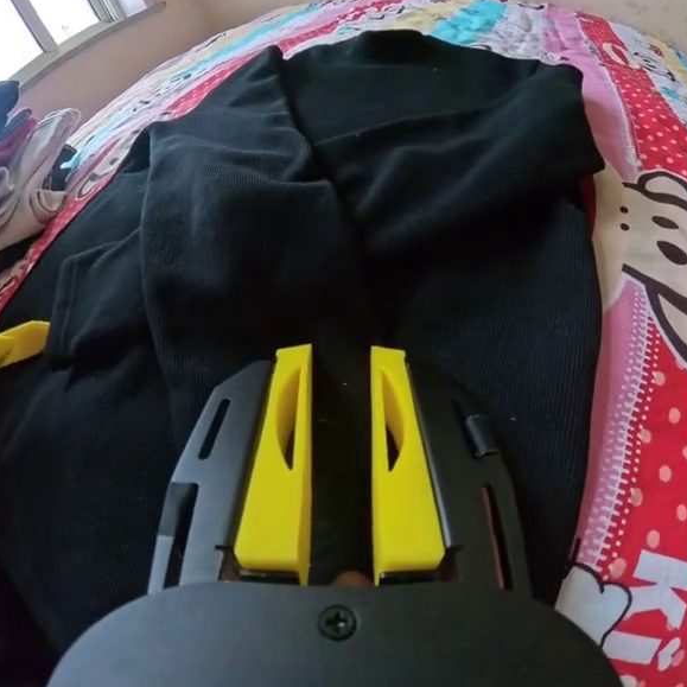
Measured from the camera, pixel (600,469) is 110 millimeters away.
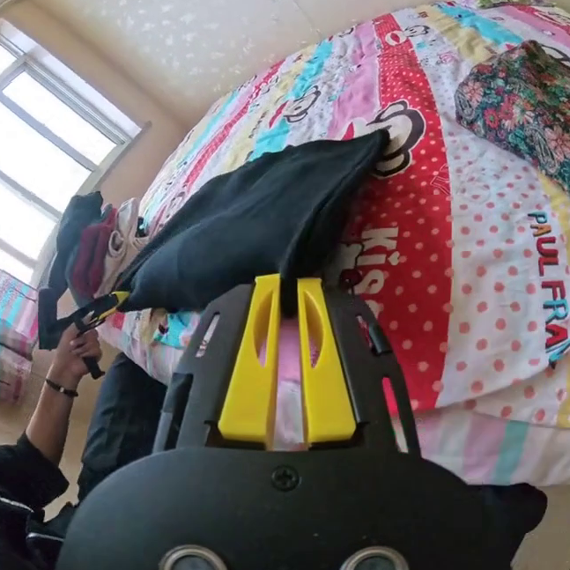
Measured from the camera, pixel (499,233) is 172 millimeters away.
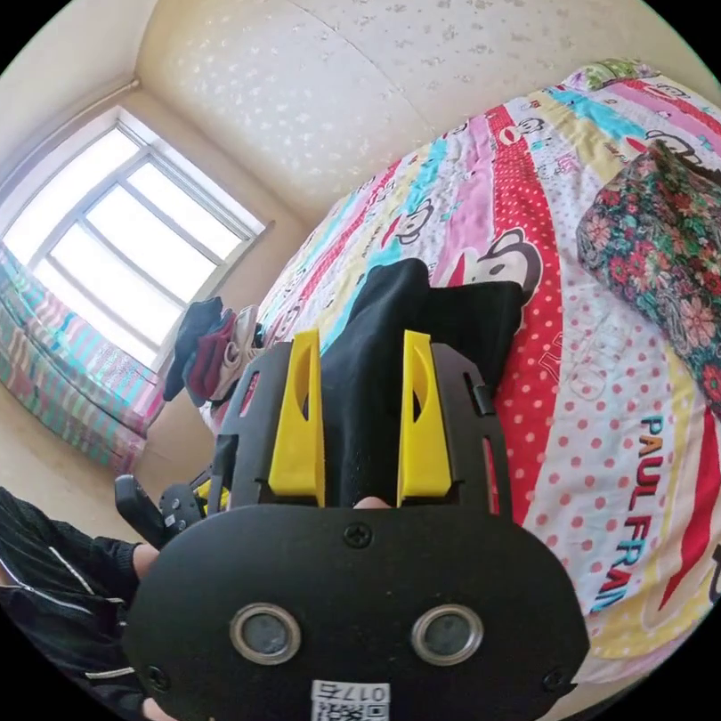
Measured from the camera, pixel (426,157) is 913 millimeters away.
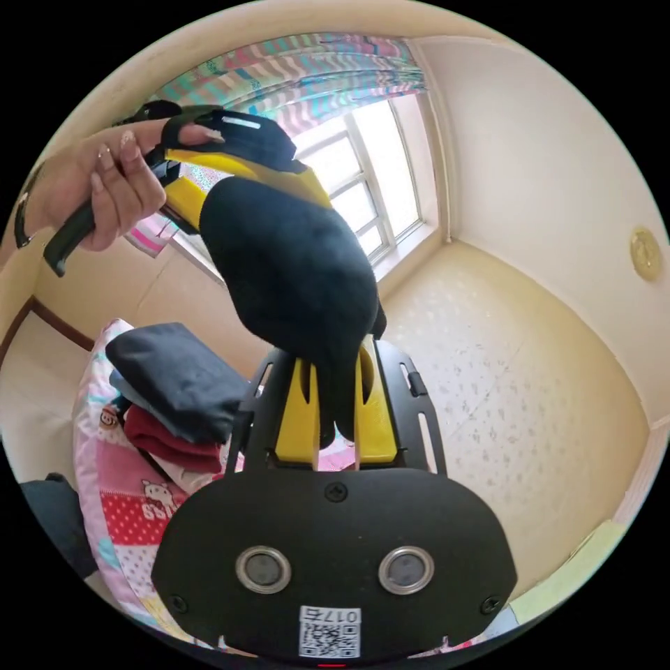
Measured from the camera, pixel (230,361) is 1417 millimeters away.
